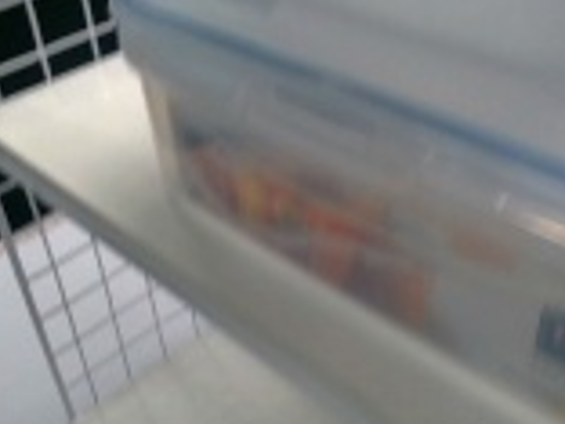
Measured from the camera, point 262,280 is 22 centimetres away.
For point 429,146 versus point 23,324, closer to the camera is point 429,146.
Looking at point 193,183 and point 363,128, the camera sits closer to point 363,128.
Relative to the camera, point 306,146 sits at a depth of 18 centimetres.
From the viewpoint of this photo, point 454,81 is 18 centimetres away.
